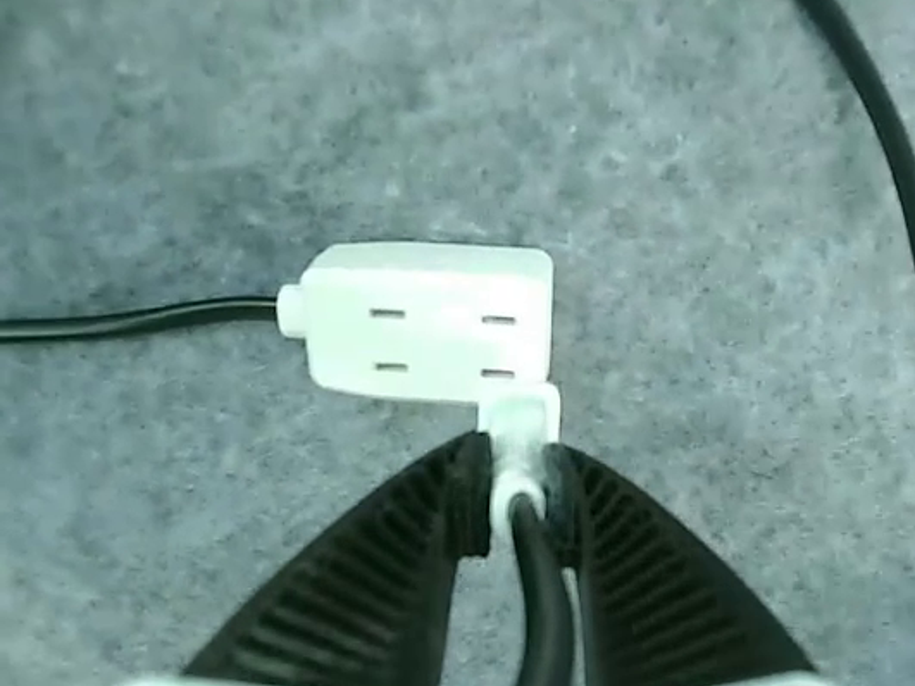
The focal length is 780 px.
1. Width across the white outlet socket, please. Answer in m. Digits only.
0.031
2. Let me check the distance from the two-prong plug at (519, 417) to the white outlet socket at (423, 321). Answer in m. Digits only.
0.027
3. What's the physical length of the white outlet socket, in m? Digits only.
0.055
